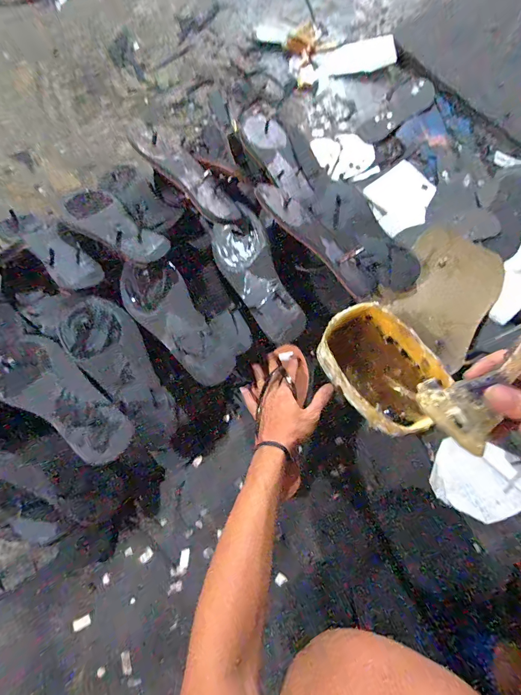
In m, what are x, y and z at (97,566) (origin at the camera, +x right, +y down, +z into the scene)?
(-0.243, 0.326, 0.488)

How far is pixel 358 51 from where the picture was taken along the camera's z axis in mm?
802

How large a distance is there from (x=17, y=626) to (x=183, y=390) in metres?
0.432

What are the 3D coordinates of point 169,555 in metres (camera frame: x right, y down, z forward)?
(-0.137, 0.312, 0.492)

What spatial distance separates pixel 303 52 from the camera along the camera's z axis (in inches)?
32.02

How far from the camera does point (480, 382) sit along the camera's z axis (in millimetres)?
275

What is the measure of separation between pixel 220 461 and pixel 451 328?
0.445 m

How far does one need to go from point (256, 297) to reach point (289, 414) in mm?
198

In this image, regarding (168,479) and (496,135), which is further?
(496,135)

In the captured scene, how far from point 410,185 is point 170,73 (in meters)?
0.680

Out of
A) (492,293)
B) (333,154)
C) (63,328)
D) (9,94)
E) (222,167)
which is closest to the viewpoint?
(63,328)

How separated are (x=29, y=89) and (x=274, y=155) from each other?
698mm

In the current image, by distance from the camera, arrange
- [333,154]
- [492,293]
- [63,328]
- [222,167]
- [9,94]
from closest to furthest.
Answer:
1. [63,328]
2. [222,167]
3. [492,293]
4. [333,154]
5. [9,94]

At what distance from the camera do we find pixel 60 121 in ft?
2.619

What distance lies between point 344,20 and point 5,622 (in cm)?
147.7

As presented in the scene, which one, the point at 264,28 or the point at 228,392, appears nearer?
the point at 228,392

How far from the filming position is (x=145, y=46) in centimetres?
87.9

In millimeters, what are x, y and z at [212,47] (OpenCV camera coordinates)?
(-126, -784, 855)

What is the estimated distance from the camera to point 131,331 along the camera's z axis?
49.9cm

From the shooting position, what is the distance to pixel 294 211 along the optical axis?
21.32 inches

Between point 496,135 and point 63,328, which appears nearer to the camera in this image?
point 63,328

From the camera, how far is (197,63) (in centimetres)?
84.9

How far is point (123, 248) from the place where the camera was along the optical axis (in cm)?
53.1
